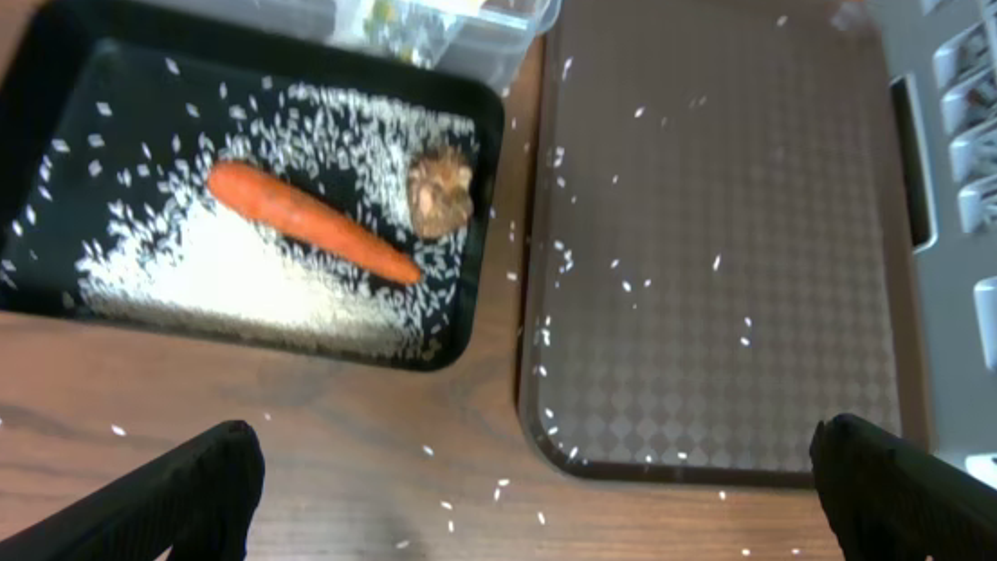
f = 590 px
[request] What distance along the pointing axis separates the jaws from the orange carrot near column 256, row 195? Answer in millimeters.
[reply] around 242 millimeters
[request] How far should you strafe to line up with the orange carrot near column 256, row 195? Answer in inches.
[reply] left: 6 inches
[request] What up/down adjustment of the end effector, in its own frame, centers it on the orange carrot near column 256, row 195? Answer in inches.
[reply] down: 2 inches
